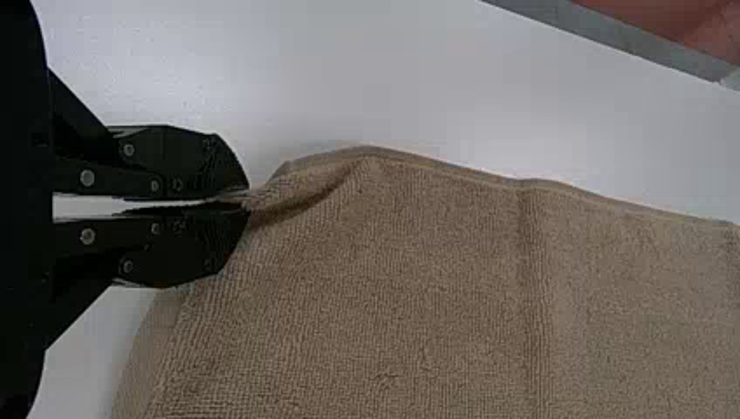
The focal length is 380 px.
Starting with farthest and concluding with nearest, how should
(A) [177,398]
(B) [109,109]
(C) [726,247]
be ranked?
(C) [726,247]
(B) [109,109]
(A) [177,398]

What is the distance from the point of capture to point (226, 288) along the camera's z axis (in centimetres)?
18.3

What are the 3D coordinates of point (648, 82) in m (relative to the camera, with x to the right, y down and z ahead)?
(0.232, -0.105, 0.313)

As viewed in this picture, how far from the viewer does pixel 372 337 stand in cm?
19.7

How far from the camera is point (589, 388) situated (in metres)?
0.21

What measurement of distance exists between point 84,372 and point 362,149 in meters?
0.17

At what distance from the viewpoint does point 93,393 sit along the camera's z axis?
0.15 m

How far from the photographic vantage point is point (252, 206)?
19.3cm

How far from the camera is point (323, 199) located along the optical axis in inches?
8.38

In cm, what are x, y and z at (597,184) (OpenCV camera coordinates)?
(15.9, -1.7, 26.3)

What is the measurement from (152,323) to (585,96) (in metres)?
0.32

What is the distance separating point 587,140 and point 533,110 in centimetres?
4.7

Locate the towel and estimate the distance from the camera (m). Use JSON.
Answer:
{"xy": [417, 295], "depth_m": 0.212}

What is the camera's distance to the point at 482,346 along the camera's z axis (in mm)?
205

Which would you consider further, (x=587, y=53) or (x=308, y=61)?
(x=587, y=53)

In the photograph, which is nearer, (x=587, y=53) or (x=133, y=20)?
(x=133, y=20)

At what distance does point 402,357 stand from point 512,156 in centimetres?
14.5

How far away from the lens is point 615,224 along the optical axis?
25.8cm
